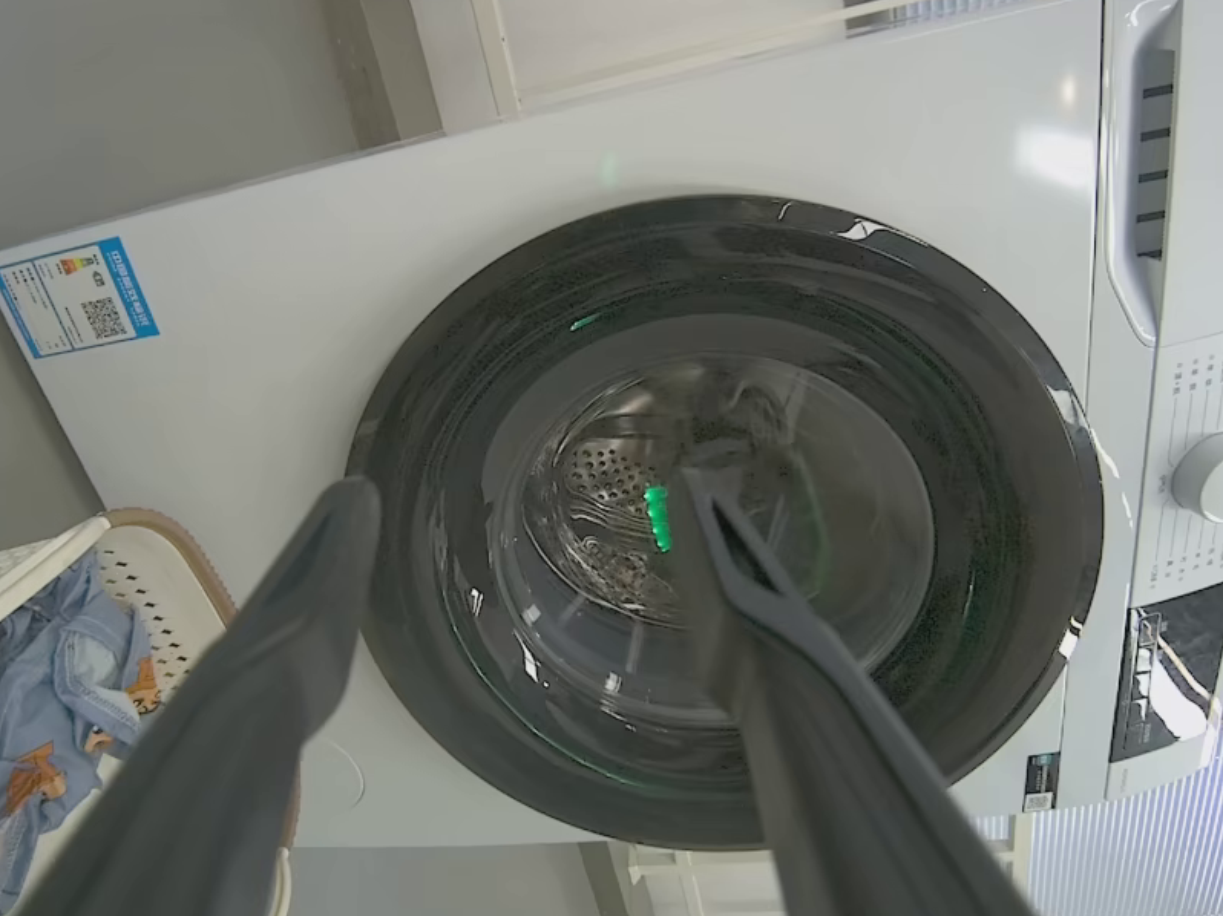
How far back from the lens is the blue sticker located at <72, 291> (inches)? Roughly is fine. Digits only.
19
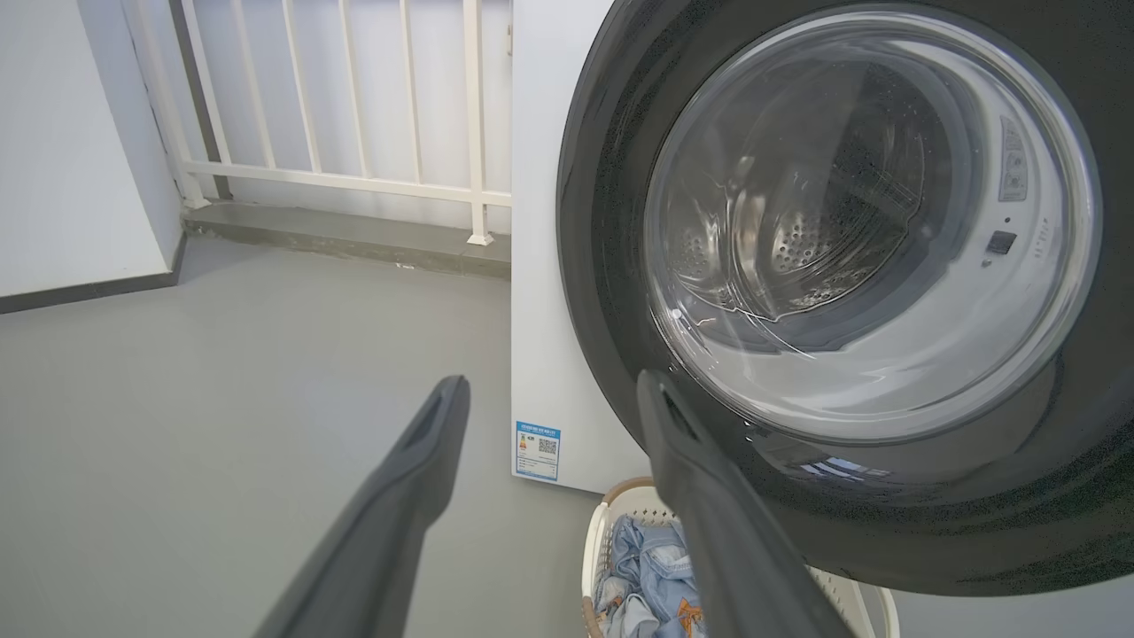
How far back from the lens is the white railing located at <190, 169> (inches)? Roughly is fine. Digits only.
55
